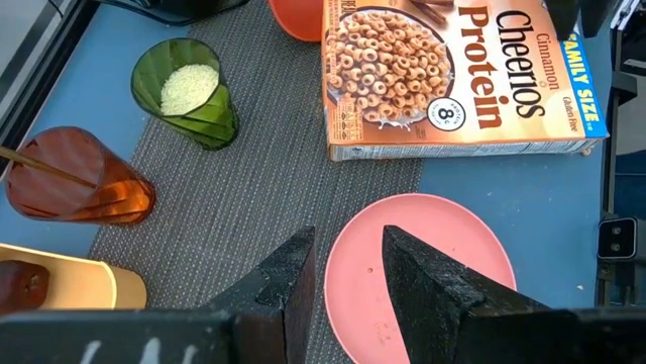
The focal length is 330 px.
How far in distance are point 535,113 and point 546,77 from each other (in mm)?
49

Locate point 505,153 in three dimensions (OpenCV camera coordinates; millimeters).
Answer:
(206, -37, 372)

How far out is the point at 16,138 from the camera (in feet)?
1.359

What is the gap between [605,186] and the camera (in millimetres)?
383

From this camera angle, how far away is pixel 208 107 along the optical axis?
1.022 feet

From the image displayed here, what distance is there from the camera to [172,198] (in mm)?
393

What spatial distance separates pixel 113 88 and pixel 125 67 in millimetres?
35

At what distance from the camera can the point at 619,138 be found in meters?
0.400

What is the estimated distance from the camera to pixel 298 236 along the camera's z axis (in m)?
0.095

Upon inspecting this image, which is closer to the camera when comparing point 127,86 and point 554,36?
point 554,36

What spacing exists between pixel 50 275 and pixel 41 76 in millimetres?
263

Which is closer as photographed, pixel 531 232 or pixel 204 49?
pixel 204 49

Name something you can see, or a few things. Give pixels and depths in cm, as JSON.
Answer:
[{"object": "dark placemat", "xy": [252, 173], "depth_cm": 39.9}]

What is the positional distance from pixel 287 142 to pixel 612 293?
0.397 m

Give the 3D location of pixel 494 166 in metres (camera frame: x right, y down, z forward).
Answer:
(0.204, -0.023, 0.393)

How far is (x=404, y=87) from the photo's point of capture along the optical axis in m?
0.363

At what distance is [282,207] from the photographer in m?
0.386

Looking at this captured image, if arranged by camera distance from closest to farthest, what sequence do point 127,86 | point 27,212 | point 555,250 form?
1. point 27,212
2. point 555,250
3. point 127,86
